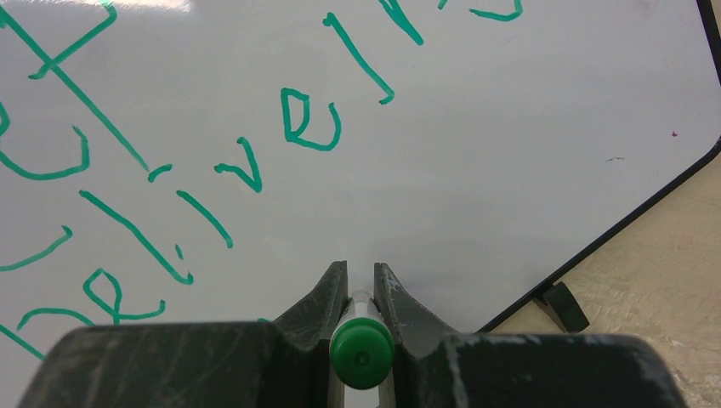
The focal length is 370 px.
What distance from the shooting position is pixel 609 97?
165 mm

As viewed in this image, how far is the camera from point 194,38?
133mm

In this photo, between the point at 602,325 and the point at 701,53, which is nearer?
the point at 701,53

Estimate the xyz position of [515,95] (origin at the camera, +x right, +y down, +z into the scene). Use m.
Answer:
(0.064, -0.049, 0.158)

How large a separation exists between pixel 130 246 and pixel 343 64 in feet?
0.38

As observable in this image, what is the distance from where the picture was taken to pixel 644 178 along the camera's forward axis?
0.18m

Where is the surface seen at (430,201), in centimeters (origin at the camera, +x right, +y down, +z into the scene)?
(2.9, -0.4, 16.8)

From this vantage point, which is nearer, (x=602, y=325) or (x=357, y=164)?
(x=357, y=164)

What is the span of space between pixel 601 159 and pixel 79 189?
0.23 metres

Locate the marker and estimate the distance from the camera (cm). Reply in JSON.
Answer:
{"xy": [361, 352], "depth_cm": 7.3}

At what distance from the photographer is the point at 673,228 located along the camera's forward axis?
0.674ft

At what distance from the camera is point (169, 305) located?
0.545ft

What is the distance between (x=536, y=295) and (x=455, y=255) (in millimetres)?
55

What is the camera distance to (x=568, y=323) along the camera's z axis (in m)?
0.19

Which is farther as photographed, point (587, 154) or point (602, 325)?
point (602, 325)

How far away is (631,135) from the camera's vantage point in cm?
17.3

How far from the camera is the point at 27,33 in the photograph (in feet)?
0.41

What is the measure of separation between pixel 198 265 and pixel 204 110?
6.7 cm
